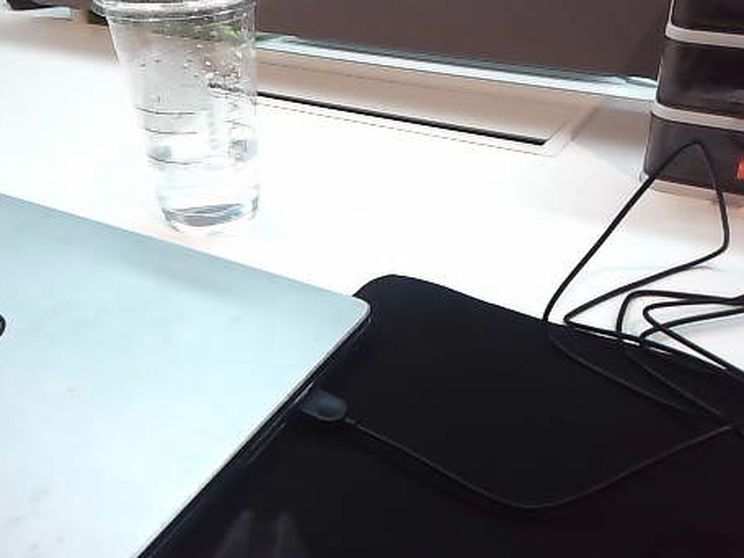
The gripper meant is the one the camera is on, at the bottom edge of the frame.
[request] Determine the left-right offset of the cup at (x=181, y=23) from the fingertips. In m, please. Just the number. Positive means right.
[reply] -0.079
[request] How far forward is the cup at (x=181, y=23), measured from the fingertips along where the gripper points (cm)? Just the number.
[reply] 33.3
